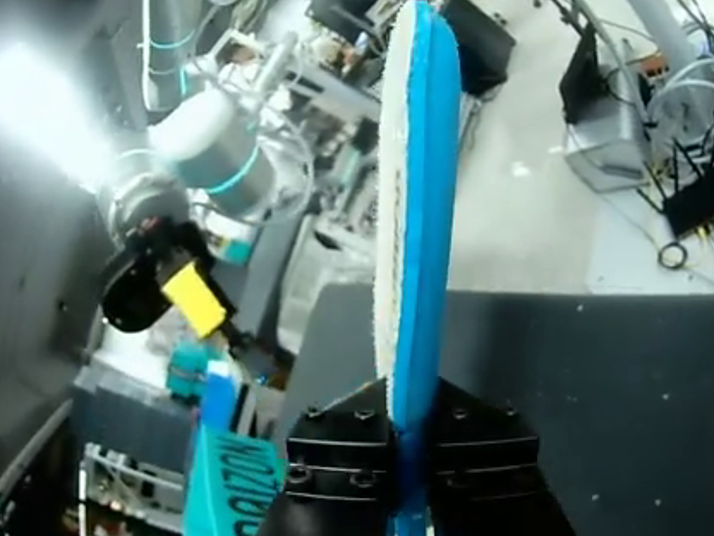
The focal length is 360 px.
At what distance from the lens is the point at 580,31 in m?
0.801

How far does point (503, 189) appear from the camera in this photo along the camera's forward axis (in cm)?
148.2

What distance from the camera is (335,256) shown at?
1469 millimetres

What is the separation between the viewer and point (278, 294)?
1.303m

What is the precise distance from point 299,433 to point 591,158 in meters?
0.979

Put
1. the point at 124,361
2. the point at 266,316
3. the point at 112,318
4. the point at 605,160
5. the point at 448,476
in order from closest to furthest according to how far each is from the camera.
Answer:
1. the point at 448,476
2. the point at 112,318
3. the point at 605,160
4. the point at 266,316
5. the point at 124,361

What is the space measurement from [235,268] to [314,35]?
392.5 centimetres

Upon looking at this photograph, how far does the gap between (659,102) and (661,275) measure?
42.8 centimetres

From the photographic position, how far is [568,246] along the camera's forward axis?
1.059 meters

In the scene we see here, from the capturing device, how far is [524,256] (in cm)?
123.1

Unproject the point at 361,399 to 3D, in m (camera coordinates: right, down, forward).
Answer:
(0.000, 0.035, 0.093)

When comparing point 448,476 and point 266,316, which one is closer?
point 448,476

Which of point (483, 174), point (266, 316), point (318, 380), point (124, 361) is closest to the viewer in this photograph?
point (318, 380)

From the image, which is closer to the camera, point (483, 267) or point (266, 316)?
point (266, 316)

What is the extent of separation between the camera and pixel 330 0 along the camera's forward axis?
1.726m

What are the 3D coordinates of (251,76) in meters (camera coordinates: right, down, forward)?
(-0.581, -0.974, 1.648)

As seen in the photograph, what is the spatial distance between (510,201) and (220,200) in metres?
1.279

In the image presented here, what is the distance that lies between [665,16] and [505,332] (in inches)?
30.28

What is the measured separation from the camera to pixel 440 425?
0.265 ft

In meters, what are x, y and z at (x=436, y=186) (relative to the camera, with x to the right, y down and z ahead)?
(0.015, -0.015, 0.065)

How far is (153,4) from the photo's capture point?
334 millimetres

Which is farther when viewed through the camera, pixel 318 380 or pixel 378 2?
pixel 378 2

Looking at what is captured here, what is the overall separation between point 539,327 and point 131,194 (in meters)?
0.380
